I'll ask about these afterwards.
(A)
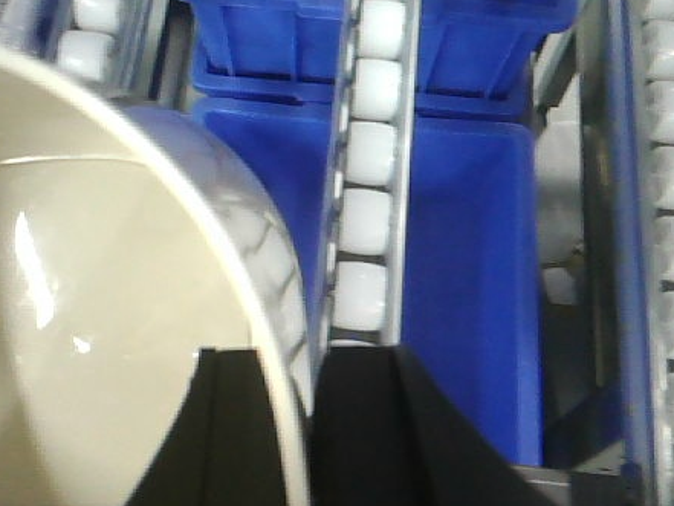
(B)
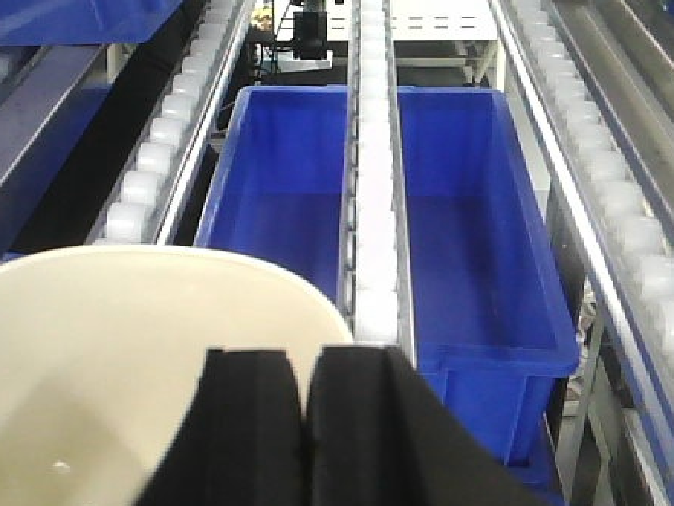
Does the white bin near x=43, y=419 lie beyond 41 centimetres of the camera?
no
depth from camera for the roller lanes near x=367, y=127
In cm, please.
52.6 centimetres
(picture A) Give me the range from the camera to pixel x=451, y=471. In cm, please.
8.4 centimetres
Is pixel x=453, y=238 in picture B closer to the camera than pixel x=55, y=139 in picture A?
no
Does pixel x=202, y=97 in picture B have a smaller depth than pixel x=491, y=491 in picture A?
no
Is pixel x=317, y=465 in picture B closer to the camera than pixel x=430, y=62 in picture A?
yes
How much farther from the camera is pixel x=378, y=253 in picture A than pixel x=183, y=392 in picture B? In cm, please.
7.5 centimetres
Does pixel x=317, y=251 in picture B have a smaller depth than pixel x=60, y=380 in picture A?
no
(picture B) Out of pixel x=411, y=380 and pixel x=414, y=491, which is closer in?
pixel x=414, y=491
